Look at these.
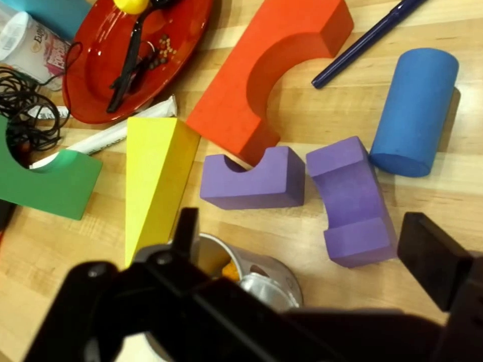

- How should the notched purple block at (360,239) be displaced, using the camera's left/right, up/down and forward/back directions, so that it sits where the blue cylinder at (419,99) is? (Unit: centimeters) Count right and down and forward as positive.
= [4.0, -8.6, 1.0]
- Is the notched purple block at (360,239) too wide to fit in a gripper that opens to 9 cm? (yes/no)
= no
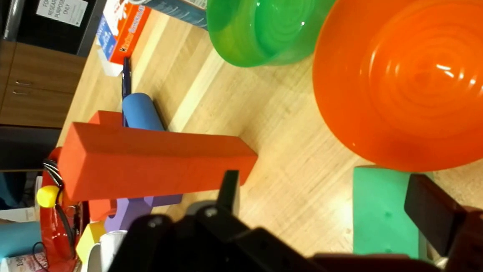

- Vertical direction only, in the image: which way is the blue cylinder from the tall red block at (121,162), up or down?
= up
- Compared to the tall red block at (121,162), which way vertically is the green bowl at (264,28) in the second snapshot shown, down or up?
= up
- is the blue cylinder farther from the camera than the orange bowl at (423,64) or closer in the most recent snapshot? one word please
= farther
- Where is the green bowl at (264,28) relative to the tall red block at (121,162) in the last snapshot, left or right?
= right
